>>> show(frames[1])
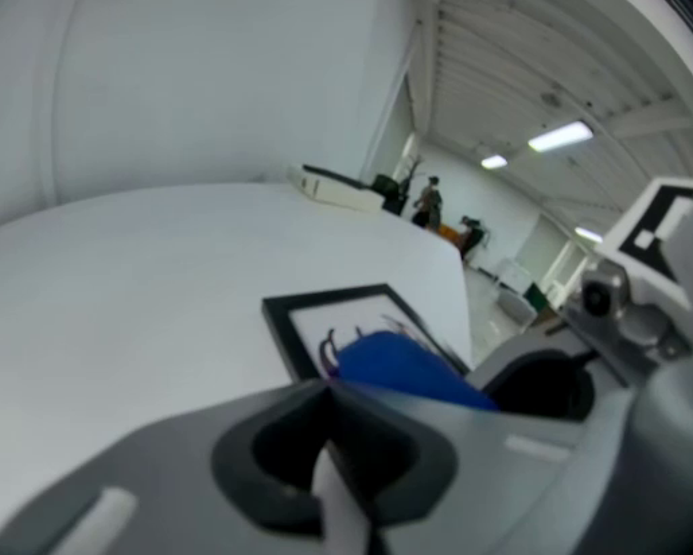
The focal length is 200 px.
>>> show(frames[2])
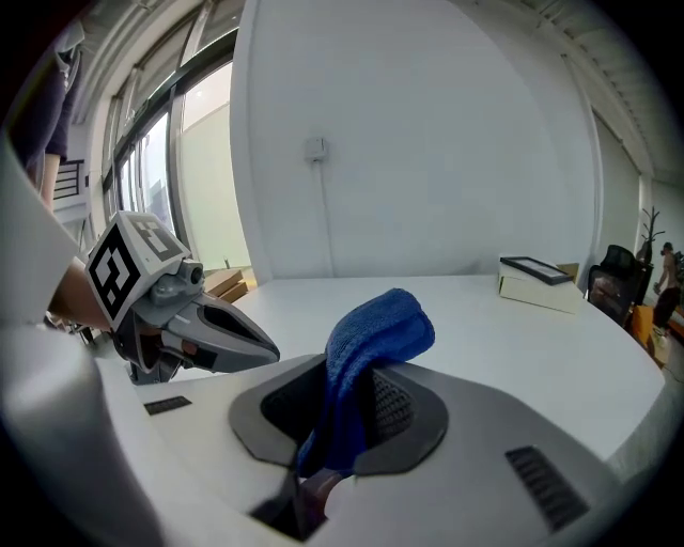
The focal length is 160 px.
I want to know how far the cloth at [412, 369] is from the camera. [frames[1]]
Depth: 3.6 inches.
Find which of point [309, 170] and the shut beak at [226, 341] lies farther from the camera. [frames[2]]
Point [309, 170] lies farther out.
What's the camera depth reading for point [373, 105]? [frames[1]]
The camera is 47.9 inches from point [373, 105].
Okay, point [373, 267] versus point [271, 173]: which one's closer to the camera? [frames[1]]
Point [373, 267] sits closer.
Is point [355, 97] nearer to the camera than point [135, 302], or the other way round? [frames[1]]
That's point [135, 302].
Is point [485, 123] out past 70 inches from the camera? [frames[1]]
Yep.
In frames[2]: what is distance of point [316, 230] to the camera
Looks like 24.2 inches.
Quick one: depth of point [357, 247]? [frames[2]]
24.3 inches, roughly.
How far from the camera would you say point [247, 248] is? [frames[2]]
It's about 26.2 inches away.
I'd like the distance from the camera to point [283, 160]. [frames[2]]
Around 21.0 inches.
